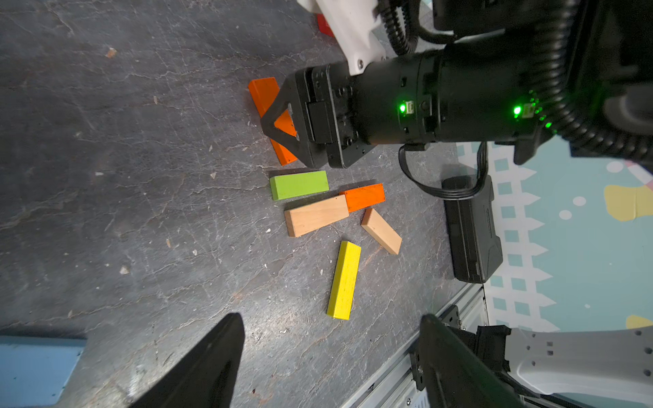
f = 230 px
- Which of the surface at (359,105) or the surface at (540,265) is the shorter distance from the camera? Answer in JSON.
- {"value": "surface at (359,105)"}
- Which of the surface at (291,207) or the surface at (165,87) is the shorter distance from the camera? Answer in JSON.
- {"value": "surface at (165,87)"}
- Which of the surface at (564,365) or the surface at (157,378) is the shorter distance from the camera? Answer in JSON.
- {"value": "surface at (157,378)"}
